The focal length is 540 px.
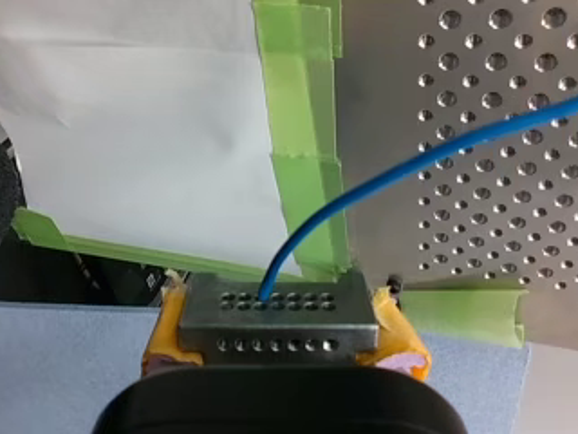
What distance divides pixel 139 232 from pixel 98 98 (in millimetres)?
131

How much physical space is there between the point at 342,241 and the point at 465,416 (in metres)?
0.224

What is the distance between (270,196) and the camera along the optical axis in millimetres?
365

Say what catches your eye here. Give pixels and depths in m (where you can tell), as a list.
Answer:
- perforated desk [533, 245]: 0.322 m
- blue cable [459, 145]

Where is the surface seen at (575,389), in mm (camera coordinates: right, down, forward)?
(290, 175, 561)

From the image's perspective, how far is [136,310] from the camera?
0.461m

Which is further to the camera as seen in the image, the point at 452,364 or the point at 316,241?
the point at 452,364

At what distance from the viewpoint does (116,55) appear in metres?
0.330

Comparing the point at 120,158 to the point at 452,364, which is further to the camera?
the point at 452,364

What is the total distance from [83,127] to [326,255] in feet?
0.652

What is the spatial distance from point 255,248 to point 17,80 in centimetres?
21.2

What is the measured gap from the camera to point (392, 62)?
0.266 meters

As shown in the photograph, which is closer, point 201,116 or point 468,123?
point 468,123

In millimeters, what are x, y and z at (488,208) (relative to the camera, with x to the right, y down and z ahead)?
(112, -4, 313)

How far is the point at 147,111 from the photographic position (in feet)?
1.153

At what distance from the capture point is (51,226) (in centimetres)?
50.1

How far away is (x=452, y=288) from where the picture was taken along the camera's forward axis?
373 mm

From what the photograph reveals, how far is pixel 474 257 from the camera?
34.5cm
